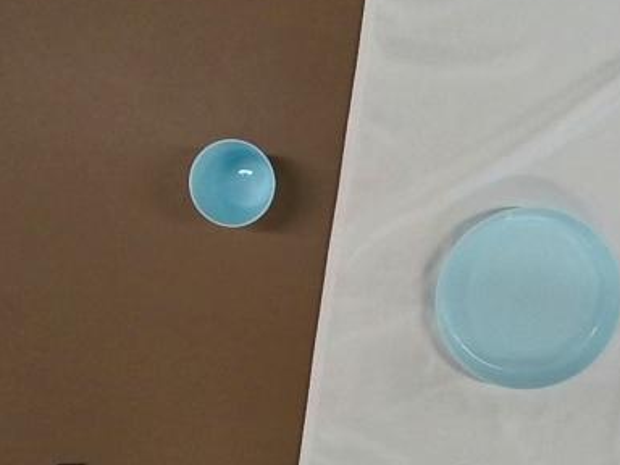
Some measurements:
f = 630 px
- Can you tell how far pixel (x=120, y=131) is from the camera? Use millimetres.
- about 638 mm
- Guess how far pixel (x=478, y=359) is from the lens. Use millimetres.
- about 632 mm
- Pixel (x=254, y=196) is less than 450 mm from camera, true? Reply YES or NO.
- NO
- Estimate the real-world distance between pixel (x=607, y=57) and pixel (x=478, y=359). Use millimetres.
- about 320 mm
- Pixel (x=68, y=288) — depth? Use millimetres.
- about 654 mm
